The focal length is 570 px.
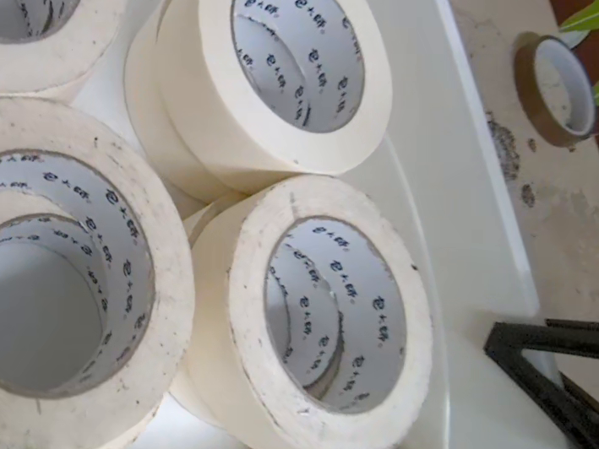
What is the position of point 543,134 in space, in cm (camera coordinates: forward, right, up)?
(58.9, 19.3, 6.8)

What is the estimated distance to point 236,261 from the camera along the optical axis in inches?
8.92

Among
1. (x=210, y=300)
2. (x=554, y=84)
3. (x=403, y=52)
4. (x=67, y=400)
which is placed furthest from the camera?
(x=554, y=84)

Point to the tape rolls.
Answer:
[24, 293]

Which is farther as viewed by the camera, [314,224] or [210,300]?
[314,224]

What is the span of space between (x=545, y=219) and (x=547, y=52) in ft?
0.51

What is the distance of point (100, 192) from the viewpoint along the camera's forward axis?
19.1 cm

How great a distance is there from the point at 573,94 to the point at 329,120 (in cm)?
41.2

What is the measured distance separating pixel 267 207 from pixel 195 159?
0.140 ft

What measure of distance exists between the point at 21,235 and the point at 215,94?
0.10 m

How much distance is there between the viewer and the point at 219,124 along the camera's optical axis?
0.25m

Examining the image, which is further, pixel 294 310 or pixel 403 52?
pixel 403 52

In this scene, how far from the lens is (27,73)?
0.585 feet

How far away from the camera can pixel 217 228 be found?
0.24 metres

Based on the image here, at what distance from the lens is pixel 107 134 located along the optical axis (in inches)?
7.64

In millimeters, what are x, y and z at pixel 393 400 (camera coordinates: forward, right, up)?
(264, 37, -71)

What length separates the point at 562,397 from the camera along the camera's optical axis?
30.5 centimetres

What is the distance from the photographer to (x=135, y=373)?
0.17 m
